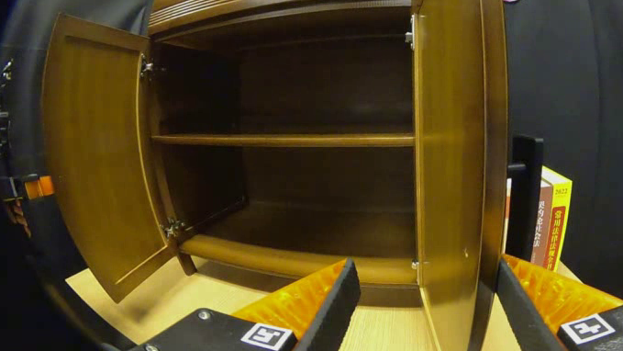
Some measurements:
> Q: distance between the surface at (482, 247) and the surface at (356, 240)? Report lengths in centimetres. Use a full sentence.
The distance separating the surface at (482, 247) and the surface at (356, 240) is roughly 55.1 centimeters.
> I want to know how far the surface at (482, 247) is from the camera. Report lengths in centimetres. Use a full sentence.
The distance between the lens and the surface at (482, 247) is 11.3 centimeters.
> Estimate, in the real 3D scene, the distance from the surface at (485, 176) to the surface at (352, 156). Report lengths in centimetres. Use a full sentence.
The estimated distance from the surface at (352, 156) to the surface at (485, 176) is 68.6 centimeters.
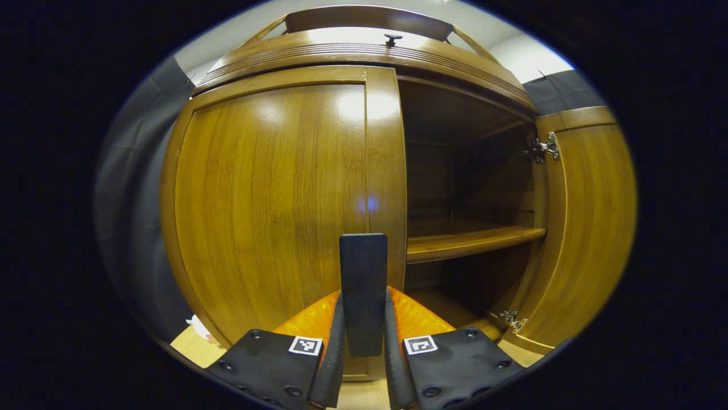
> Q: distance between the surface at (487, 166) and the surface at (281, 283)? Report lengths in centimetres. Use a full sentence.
The distance separating the surface at (487, 166) and the surface at (281, 283) is roughly 43.8 centimeters.
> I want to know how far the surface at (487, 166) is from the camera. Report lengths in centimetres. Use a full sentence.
The distance between the lens and the surface at (487, 166) is 32.6 centimeters.
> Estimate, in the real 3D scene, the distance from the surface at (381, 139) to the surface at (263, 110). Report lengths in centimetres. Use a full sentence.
The estimated distance from the surface at (263, 110) to the surface at (381, 139) is 11.8 centimeters.
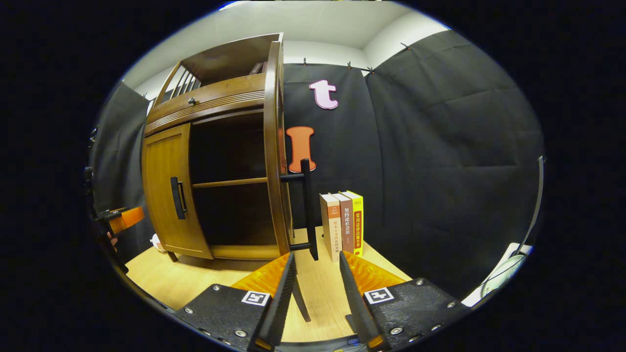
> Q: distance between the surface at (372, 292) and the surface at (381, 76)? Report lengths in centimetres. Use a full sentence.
The distance separating the surface at (372, 292) and the surface at (381, 76) is roughly 158.8 centimeters.
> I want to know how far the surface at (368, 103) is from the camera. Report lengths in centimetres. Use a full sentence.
The distance between the lens and the surface at (368, 103) is 112.8 centimeters.
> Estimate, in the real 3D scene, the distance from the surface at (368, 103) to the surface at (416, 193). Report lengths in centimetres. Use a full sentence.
The estimated distance from the surface at (416, 193) to the surface at (368, 103) is 90.4 centimeters.
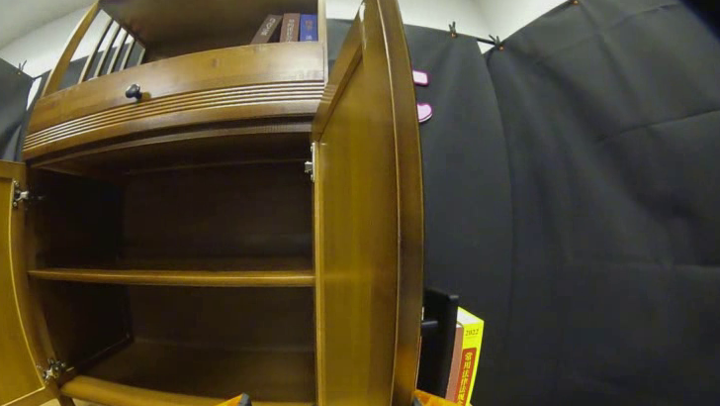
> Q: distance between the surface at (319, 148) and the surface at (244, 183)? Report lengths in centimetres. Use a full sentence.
The distance separating the surface at (319, 148) and the surface at (244, 183) is roughly 41.3 centimeters.
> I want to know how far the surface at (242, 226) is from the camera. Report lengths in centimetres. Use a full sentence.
The distance between the lens and the surface at (242, 226) is 70.7 centimeters.
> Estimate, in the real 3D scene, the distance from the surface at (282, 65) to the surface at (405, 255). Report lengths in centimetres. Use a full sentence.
The estimated distance from the surface at (405, 255) to the surface at (282, 65) is 45.7 centimeters.
